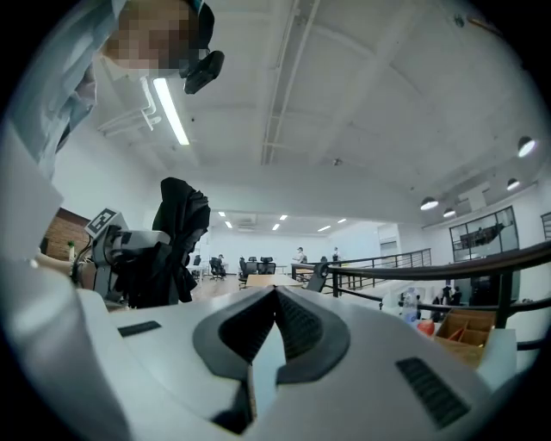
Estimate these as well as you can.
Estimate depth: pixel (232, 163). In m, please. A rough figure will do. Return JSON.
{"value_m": 3.08}
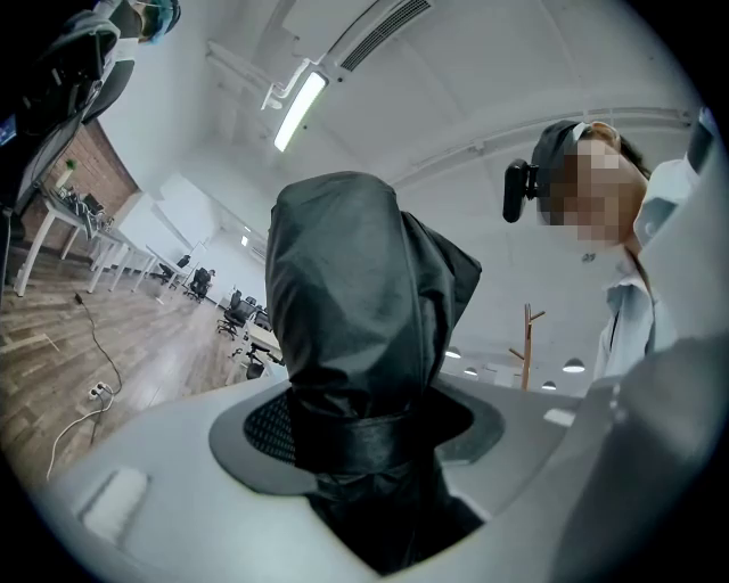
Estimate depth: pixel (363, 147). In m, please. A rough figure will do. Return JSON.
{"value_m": 2.01}
